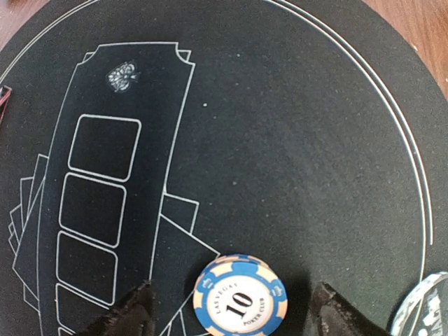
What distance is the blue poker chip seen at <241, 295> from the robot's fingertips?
0.006 meters
